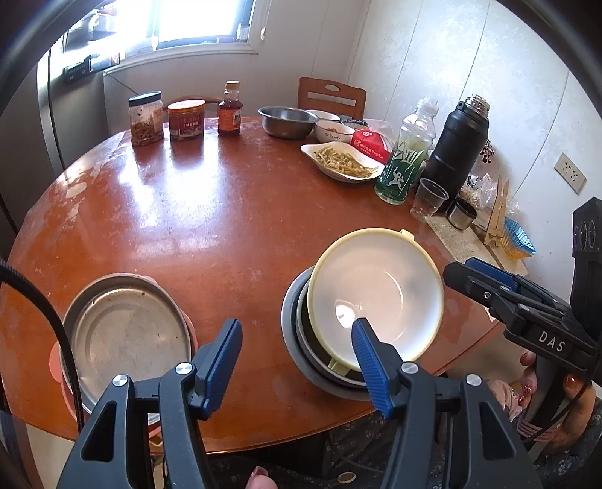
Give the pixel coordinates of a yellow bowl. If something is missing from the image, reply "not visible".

<376, 293>

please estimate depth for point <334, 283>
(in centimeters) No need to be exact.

18 cm

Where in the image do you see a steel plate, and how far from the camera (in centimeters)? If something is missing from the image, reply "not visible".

<123, 330>, 16 cm

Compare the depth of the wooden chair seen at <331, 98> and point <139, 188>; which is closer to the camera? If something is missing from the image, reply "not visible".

point <139, 188>

